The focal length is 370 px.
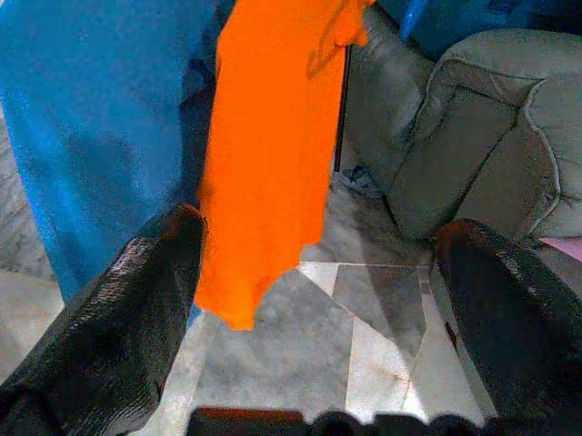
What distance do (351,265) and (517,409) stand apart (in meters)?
0.924

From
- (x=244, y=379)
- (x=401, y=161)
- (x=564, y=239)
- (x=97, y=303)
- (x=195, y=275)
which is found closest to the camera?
(x=97, y=303)

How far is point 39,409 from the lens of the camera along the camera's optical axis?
0.052 metres

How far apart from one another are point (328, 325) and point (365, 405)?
7.21 inches

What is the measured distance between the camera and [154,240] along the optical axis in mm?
77

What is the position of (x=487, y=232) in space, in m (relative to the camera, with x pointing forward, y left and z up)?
(0.086, -0.045, -0.004)

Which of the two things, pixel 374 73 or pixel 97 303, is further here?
pixel 374 73

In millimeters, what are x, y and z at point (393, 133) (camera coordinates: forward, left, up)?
(910, -247, 196)

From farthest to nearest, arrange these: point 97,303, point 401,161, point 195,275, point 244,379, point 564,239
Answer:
1. point 401,161
2. point 244,379
3. point 564,239
4. point 195,275
5. point 97,303

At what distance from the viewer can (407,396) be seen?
78.3 centimetres

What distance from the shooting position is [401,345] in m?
0.853

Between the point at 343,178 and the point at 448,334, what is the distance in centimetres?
53.8

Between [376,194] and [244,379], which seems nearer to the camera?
[244,379]

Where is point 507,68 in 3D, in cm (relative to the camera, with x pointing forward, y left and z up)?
(62.3, -36.4, 24.6)

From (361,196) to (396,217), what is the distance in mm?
165

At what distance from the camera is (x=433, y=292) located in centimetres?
94.4

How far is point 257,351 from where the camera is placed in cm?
80.4

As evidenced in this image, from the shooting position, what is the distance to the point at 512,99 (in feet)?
2.047

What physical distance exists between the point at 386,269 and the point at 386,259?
34 mm

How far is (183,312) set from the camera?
8.2 centimetres

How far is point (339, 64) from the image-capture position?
537 millimetres

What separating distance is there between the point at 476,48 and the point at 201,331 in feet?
2.634

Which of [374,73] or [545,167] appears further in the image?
[374,73]
